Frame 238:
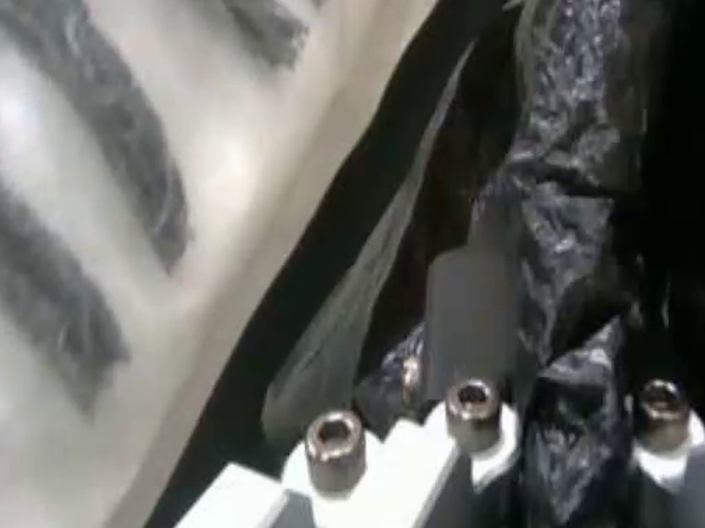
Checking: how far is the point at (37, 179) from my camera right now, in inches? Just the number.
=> 7.9
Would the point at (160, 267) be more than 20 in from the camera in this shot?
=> no
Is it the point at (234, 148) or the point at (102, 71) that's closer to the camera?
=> point at (102, 71)
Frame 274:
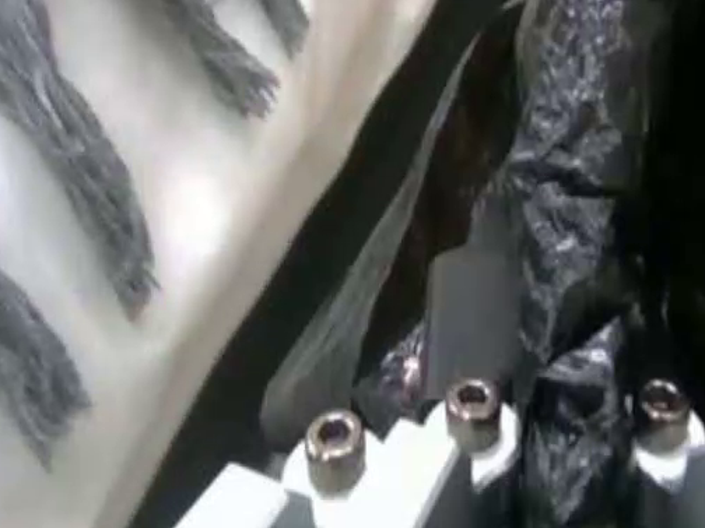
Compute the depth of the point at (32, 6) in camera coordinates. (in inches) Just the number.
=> 8.4
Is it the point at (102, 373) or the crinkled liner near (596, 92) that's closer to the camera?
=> crinkled liner near (596, 92)
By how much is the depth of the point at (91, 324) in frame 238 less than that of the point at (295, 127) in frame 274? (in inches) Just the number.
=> 3.2
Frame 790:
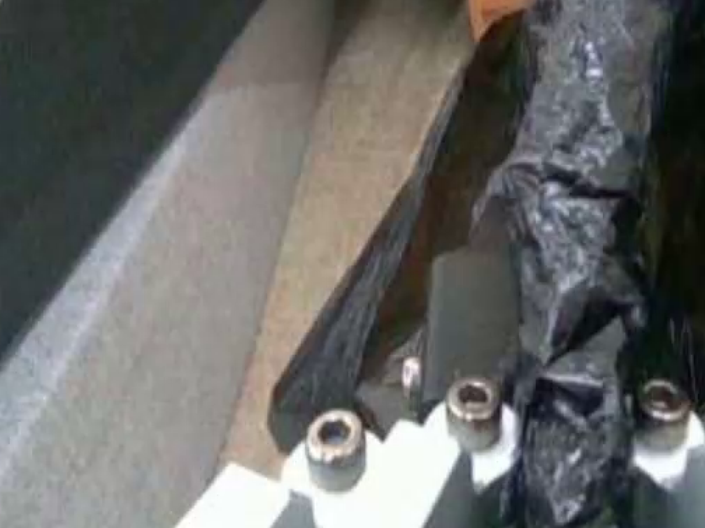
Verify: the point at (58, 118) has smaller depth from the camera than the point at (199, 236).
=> yes
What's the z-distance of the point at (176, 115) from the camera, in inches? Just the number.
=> 18.8
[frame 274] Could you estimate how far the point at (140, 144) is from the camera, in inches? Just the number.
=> 9.2
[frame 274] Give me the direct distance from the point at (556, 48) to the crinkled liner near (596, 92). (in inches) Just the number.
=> 0.4
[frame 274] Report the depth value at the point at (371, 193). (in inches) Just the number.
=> 16.4
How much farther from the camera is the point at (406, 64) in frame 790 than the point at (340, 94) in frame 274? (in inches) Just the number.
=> 19.7
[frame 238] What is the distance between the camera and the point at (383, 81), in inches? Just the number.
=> 14.1
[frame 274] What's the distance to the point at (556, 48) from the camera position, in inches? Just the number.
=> 4.4
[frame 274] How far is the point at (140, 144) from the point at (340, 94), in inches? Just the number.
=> 4.4
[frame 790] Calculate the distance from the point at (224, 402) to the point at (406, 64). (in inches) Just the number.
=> 16.2
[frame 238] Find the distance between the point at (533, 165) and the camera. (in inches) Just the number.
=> 4.2
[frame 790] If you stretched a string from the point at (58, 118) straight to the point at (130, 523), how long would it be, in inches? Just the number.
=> 7.1
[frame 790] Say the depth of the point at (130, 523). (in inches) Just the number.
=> 17.1
